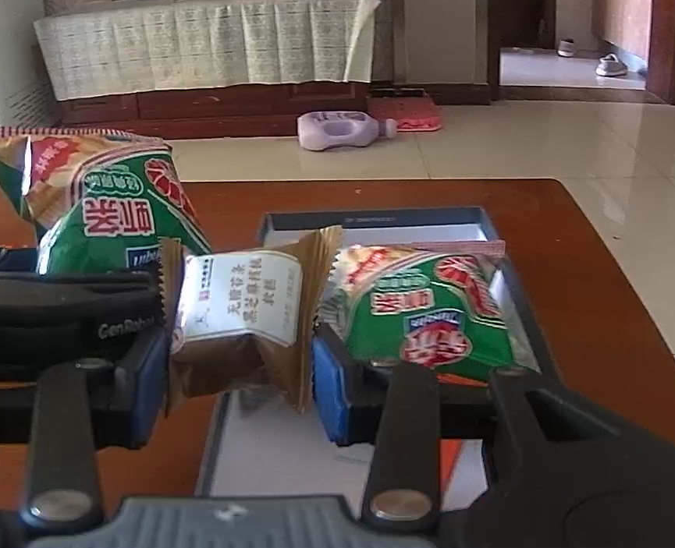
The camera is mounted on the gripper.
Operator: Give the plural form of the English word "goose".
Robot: Geese
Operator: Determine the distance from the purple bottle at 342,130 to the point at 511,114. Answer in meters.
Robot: 0.80
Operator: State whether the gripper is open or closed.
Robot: The gripper is partly closed, with its jaws around a small packet.
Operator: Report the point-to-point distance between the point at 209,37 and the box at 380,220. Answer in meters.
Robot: 1.62
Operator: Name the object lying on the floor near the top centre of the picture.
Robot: A light purple plastic bottle
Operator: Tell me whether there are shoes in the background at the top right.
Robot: Yes, there are
